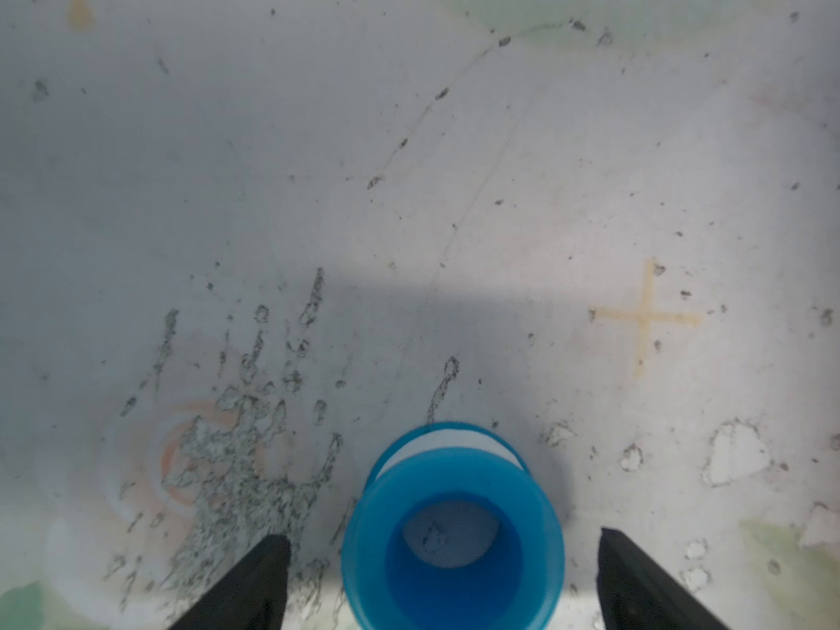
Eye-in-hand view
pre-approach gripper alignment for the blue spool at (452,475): Right by 0.1 inches and up by 0.9 inches.
